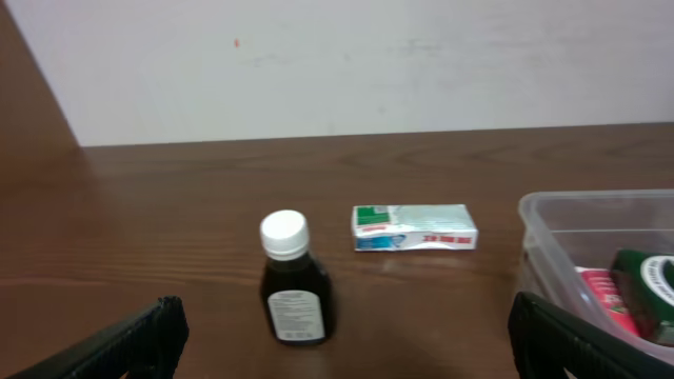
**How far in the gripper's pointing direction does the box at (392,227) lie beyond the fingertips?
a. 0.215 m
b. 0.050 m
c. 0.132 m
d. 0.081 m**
a. 0.215 m

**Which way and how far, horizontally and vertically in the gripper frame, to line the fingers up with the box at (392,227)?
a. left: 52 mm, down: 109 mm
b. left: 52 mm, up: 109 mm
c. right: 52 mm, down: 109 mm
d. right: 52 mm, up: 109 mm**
c. right: 52 mm, down: 109 mm

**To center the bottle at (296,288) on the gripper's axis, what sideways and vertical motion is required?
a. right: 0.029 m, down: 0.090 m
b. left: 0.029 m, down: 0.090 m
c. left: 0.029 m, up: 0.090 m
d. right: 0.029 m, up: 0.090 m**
b. left: 0.029 m, down: 0.090 m

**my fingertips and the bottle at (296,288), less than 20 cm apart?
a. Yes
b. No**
a. Yes

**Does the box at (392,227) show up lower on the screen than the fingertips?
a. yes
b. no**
b. no

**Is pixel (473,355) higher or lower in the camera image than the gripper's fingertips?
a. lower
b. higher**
a. lower

